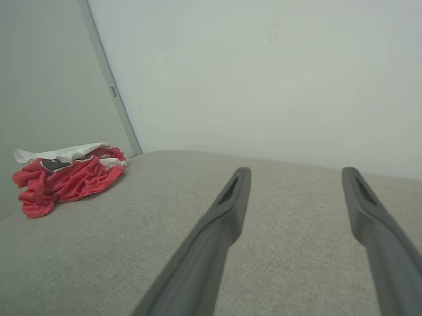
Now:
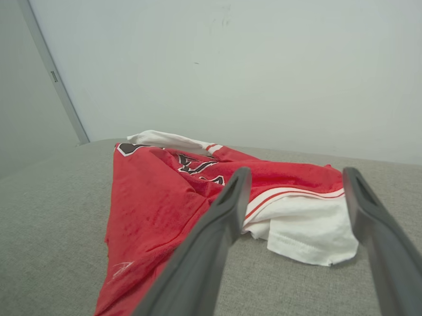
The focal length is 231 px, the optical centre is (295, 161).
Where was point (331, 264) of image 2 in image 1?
hidden
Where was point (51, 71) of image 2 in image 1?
[111, 87]
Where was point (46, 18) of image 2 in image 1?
[108, 39]
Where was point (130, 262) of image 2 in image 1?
hidden
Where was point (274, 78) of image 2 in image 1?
[320, 94]
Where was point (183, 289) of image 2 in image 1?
on the gripper
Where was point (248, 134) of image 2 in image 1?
[290, 148]
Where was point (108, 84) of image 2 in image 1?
[160, 99]
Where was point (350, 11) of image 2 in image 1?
[402, 25]
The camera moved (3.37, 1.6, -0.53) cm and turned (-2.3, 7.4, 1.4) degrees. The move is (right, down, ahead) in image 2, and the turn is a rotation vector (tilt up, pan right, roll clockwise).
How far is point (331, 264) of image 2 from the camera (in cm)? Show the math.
Match in image 1: hidden, so can't triangulate
Depth ≈ 21.6 cm
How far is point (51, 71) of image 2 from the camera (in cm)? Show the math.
Match in image 1: (111, 87)
Lens distortion: too large to triangulate
Depth ≈ 74.2 cm
